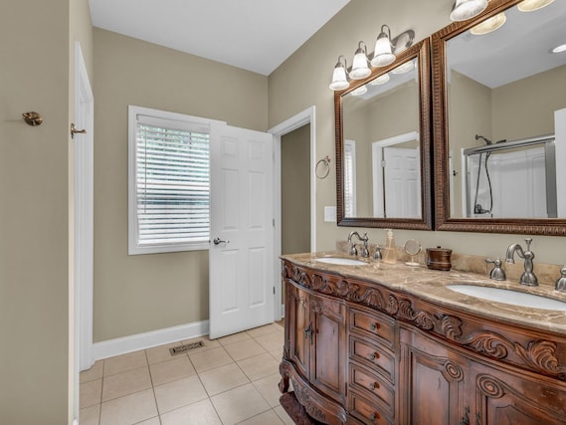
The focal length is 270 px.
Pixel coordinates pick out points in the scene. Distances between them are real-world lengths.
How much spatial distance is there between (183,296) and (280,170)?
1.69 m

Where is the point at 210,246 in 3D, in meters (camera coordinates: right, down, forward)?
(-0.71, 0.33, 2.62)

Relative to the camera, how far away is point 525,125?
1209 mm

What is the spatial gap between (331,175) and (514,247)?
1306mm

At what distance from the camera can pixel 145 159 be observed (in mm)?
2518

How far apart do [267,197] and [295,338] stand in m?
1.61

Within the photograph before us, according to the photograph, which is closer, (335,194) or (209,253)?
(335,194)

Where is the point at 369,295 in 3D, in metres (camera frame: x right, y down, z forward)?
(0.38, 0.37, 1.21)

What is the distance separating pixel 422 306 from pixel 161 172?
243 cm

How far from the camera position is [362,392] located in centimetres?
124

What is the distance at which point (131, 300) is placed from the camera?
245 cm

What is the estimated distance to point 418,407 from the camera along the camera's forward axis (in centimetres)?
100

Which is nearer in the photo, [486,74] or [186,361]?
[486,74]

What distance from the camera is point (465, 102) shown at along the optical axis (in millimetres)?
1418

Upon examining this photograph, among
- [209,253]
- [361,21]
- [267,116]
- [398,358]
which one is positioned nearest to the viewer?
[398,358]

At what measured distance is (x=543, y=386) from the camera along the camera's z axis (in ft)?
2.33

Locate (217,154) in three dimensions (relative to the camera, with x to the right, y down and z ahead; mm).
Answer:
(-651, -570, 2661)

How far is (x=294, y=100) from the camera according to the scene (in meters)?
2.67

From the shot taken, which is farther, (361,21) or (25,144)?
(361,21)

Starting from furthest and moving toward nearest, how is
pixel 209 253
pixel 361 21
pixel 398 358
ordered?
pixel 209 253, pixel 361 21, pixel 398 358

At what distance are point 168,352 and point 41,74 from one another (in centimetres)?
225

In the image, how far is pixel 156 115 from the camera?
99.9 inches

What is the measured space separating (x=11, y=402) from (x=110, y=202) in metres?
1.51
